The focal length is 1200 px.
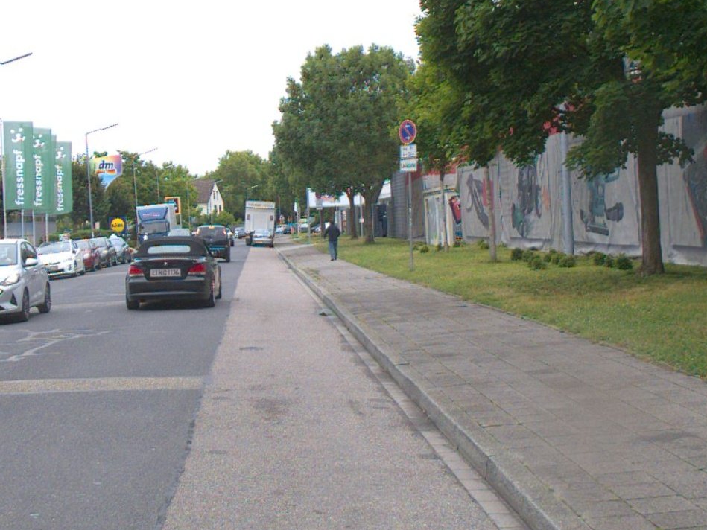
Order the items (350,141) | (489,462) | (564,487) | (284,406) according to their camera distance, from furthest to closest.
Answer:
(350,141), (284,406), (489,462), (564,487)

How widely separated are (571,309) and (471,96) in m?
5.35

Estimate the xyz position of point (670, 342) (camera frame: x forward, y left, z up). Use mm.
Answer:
(11818, -3012, -694)

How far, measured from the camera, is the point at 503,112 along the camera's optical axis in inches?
813

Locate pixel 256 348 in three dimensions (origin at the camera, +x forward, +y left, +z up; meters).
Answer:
(15.22, 1.22, -1.02)

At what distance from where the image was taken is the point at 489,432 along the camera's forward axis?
27.2 ft

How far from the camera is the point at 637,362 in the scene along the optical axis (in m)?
11.2

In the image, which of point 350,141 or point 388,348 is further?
point 350,141

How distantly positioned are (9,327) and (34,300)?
2730mm

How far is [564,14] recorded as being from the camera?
18764 mm

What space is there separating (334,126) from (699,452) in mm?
55220

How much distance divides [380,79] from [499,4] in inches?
1749

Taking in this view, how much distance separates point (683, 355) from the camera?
10.9 m

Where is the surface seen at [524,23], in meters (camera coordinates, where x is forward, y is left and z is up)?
(18.76, -2.63, 3.55)

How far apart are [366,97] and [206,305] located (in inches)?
1570

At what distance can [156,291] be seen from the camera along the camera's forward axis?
22.3 meters

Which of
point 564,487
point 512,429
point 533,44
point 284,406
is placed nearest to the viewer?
point 564,487

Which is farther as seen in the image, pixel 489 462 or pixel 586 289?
pixel 586 289

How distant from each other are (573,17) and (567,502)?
44.3 ft

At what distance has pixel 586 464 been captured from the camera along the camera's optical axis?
280 inches

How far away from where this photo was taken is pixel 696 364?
10.4 meters

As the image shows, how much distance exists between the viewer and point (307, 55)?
65636mm

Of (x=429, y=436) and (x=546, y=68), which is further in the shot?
(x=546, y=68)
